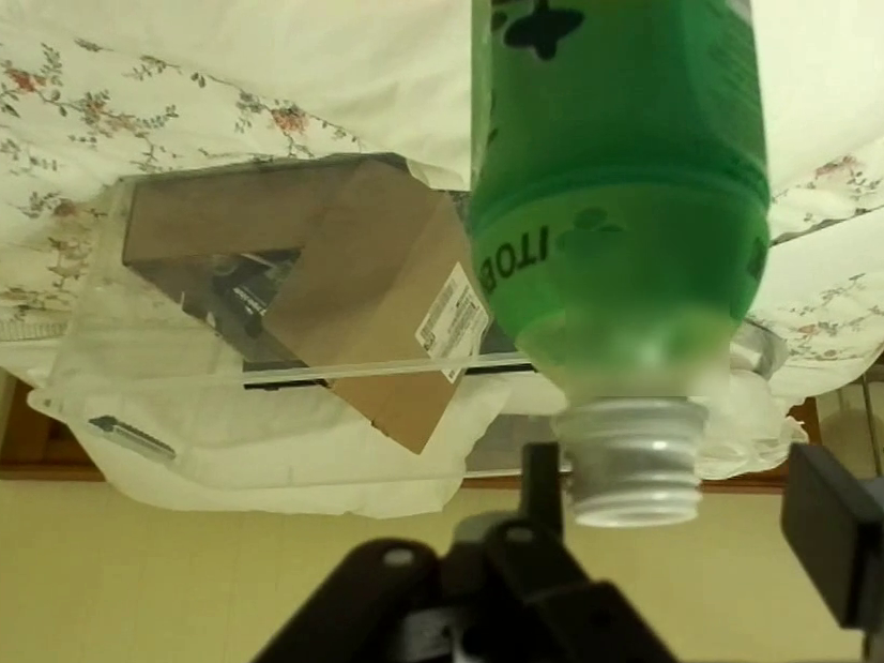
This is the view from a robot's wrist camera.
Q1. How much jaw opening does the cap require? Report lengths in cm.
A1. 2.5

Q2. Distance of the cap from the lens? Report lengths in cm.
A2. 14.6

